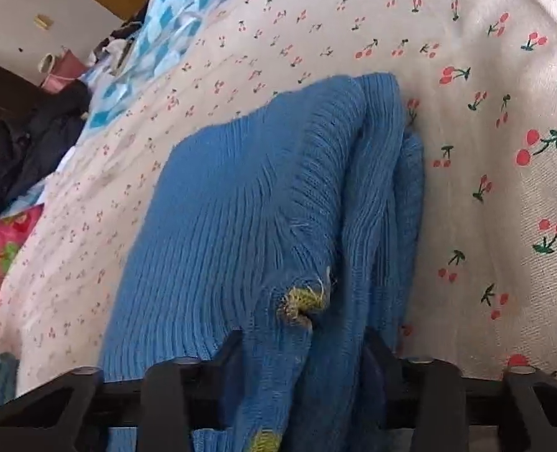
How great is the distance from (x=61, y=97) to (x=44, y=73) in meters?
0.58

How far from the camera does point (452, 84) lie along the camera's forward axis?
20.8 cm

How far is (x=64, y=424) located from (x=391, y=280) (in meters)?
0.12

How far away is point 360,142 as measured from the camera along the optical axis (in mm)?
194

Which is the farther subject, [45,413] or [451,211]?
[451,211]

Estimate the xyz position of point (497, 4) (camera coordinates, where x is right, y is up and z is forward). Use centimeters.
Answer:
(10.3, 10.6, 18.5)

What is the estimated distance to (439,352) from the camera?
0.15 m

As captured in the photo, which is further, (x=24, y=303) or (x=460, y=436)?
(x=24, y=303)

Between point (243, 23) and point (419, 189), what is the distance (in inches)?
13.60

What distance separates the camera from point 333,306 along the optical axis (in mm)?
139

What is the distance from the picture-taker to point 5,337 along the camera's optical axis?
0.65 meters

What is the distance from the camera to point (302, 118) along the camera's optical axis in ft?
0.67

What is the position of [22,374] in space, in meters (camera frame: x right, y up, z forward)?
(-0.318, -0.181, 0.490)

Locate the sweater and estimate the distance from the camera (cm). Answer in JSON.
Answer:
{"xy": [276, 234], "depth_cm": 16.4}

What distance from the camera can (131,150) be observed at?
539 millimetres

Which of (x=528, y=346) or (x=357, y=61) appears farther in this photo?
(x=357, y=61)

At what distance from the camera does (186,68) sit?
514mm

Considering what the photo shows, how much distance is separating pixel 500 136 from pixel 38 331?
0.53 m
